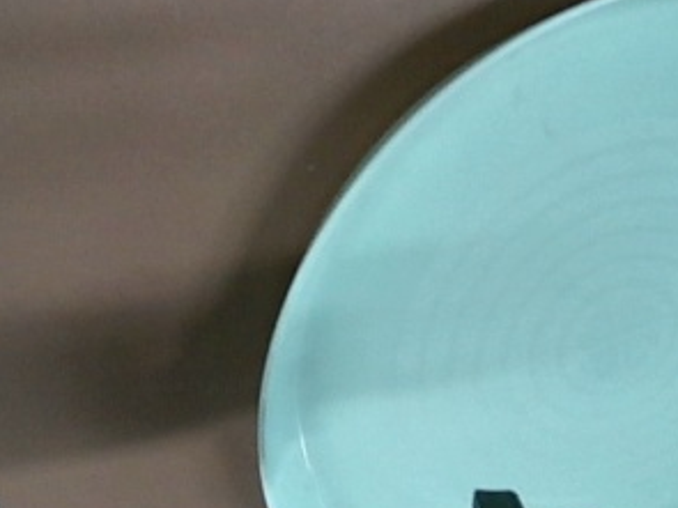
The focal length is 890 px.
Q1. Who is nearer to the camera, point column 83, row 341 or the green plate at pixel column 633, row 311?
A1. point column 83, row 341

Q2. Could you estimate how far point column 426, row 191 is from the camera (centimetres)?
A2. 18.9 centimetres

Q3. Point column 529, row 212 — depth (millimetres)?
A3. 200 millimetres

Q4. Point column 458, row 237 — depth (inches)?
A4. 7.8 inches

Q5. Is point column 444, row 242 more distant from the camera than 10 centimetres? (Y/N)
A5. Y

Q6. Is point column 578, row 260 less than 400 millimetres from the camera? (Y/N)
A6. Y

